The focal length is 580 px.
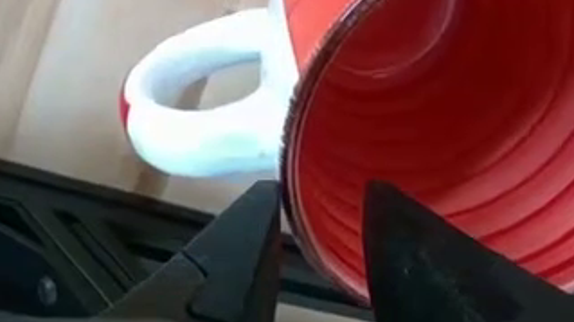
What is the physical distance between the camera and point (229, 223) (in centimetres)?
8.6

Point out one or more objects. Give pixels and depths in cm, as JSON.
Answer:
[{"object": "red mug", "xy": [508, 85], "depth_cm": 14.6}]

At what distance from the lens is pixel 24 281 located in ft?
0.639

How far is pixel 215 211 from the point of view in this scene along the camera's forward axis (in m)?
0.239

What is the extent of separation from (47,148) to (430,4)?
0.477ft

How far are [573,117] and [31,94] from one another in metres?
0.171

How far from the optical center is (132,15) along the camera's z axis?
19.1 centimetres

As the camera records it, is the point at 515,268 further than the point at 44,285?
No

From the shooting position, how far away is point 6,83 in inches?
7.83

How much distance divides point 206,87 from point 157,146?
0.097 meters

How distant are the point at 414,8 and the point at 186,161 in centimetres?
8.8

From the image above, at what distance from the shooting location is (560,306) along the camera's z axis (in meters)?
0.065

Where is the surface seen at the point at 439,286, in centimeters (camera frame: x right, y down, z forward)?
(1.8, 1.5, 7.1)

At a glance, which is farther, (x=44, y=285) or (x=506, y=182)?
(x=44, y=285)

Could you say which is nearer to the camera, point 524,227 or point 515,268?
point 515,268

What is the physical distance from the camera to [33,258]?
0.628 feet

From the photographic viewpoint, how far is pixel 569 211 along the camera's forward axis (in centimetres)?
12.7

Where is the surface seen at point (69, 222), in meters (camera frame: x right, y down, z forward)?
(-0.077, 0.021, 0.206)
